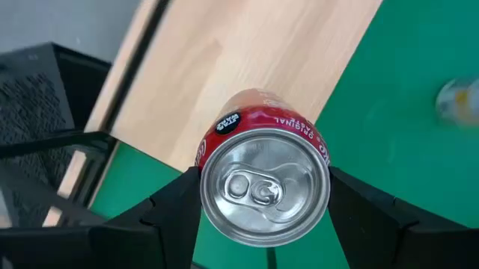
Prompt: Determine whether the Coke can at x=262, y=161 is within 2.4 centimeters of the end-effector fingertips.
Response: Yes.

